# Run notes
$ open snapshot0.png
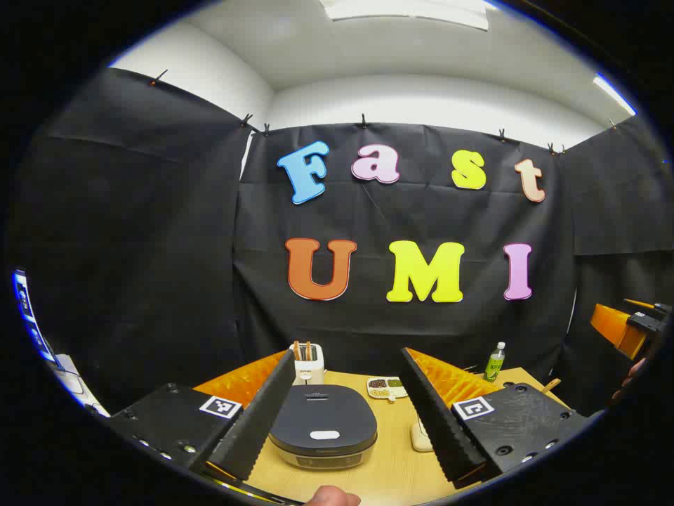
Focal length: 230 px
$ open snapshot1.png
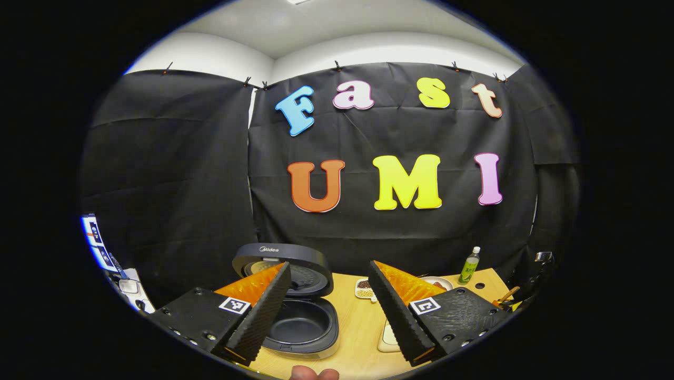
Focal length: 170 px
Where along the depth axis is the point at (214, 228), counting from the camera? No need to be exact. 0.71 metres.
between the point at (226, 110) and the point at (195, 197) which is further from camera The point at (226, 110).
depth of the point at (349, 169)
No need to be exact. 0.80 metres.
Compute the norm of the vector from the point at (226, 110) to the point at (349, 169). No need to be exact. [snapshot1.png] 0.83 metres.
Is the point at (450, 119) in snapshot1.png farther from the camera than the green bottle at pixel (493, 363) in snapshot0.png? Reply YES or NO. YES.
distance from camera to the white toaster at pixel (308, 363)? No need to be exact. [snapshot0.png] 0.58 metres.
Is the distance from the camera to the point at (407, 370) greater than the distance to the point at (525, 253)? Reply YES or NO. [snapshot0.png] NO.
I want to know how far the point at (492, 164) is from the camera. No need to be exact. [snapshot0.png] 0.83 metres.
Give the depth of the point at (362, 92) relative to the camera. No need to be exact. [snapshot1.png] 0.75 metres.
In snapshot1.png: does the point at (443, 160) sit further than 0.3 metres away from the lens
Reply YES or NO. YES.
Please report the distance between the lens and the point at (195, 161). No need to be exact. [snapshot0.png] 0.73 metres.
